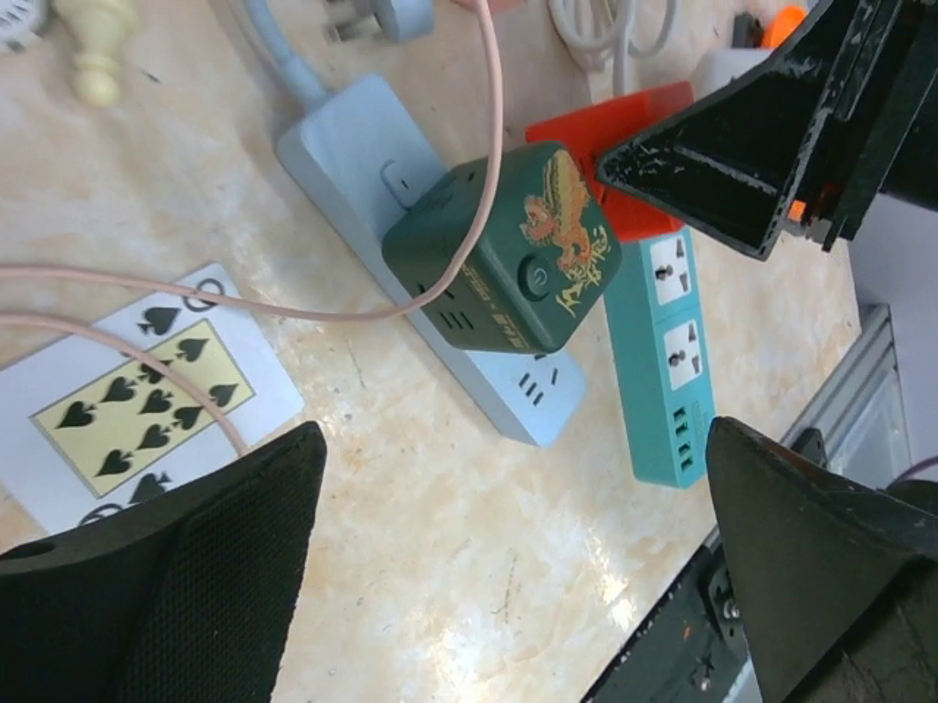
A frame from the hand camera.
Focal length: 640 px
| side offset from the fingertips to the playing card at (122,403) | left: 12.8 centimetres |
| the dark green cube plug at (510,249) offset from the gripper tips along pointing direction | 7.1 centimetres |
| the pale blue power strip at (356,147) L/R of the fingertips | left |
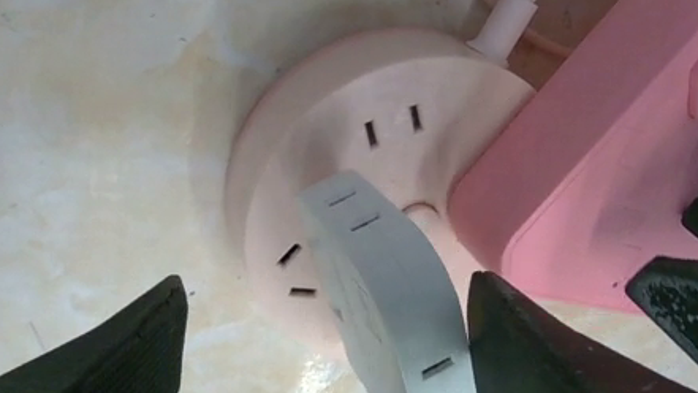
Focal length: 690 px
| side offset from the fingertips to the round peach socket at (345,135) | right: 0.4 centimetres |
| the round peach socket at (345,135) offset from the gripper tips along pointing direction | 4.5 centimetres |
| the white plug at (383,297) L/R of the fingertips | right |
